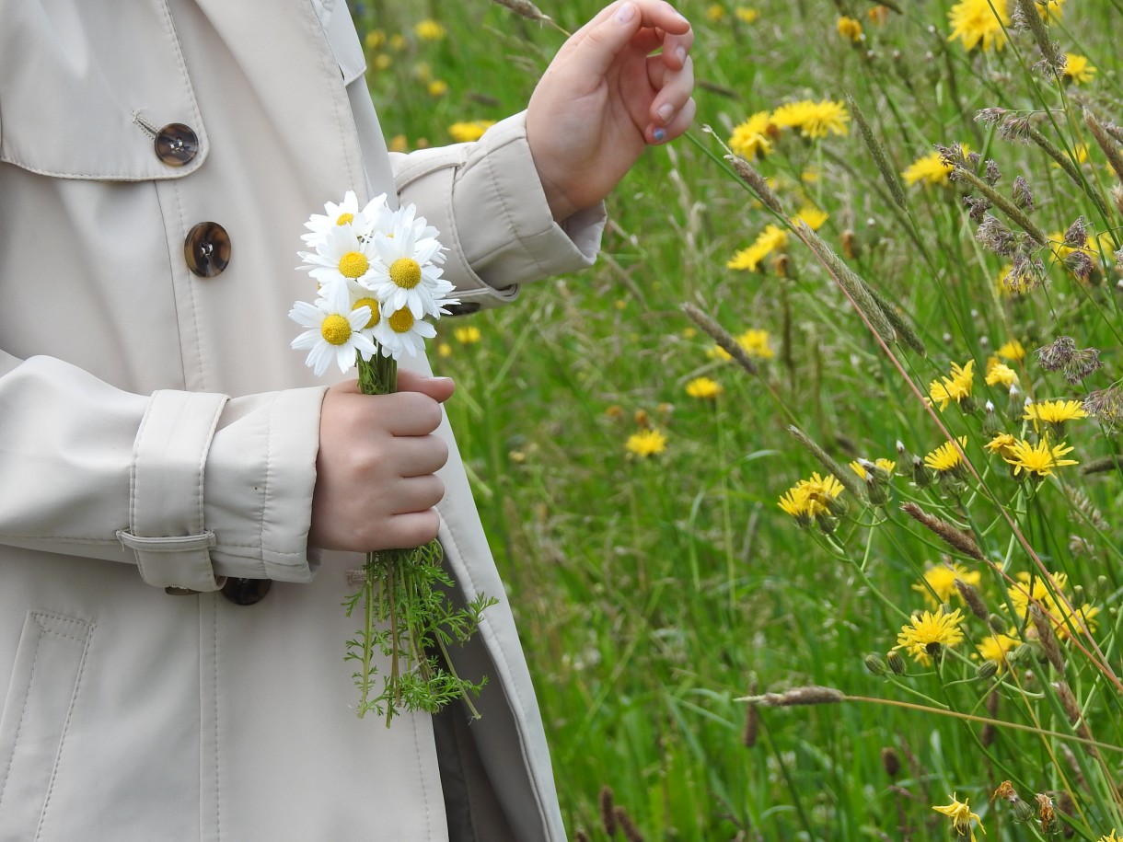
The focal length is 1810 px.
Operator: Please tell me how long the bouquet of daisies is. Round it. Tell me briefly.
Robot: around 20 cm
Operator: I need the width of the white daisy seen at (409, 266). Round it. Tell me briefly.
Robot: Maybe 4 cm.
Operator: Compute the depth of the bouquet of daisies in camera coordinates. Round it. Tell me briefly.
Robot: Maybe 72 cm.
